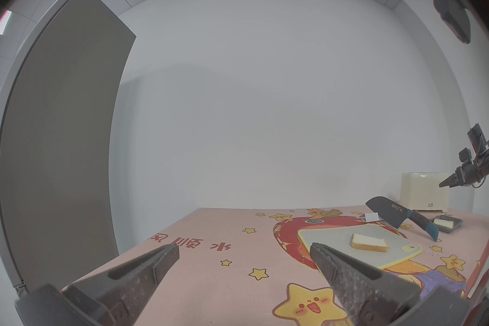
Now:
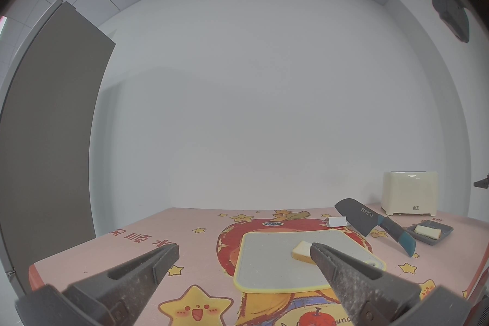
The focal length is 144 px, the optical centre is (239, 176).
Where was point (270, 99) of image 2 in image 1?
[301, 101]
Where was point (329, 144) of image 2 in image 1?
[354, 146]
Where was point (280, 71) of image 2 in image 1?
[308, 74]
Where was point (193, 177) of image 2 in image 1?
[225, 176]
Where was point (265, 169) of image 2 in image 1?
[297, 169]
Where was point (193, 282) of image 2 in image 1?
[287, 281]
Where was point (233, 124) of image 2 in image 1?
[267, 124]
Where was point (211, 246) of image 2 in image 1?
[275, 245]
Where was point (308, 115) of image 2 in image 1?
[335, 119]
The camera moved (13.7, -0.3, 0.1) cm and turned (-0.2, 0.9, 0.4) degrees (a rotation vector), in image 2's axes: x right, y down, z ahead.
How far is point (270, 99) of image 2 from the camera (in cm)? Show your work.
Same point in image 1: (301, 101)
Lens distortion: too large to triangulate
Estimated depth ≈ 60.3 cm
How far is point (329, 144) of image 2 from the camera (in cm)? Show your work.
Same point in image 1: (354, 146)
Lens distortion: too large to triangulate
Estimated depth ≈ 58.2 cm
